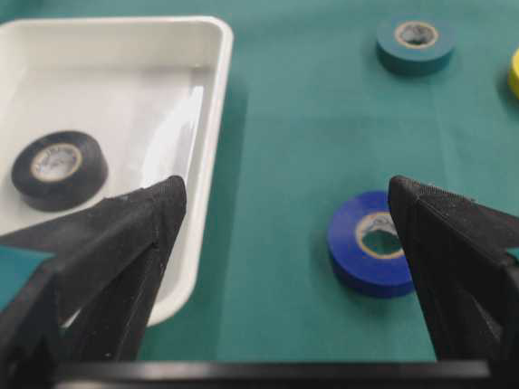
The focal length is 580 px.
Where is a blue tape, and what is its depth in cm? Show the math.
Pixel: (403, 59)
Edges: (378, 45), (454, 45)
Size in pixels = 454 - 378 = 76 px
Physical size ~ 6.7 cm
Depth = focal length * physical size / size in pixels = 580 * 6.7 / 76 = 51.1 cm
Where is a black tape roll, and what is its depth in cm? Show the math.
Pixel: (59, 172)
Edges: (19, 191), (100, 151)
Size in pixels = sqrt((100 - 19)**2 + (191 - 151)**2) = 90 px
Physical size ~ 6.5 cm
Depth = focal length * physical size / size in pixels = 580 * 6.5 / 90 = 41.9 cm
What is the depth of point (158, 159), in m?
0.47
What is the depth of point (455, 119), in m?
0.48
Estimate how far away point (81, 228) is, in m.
0.11
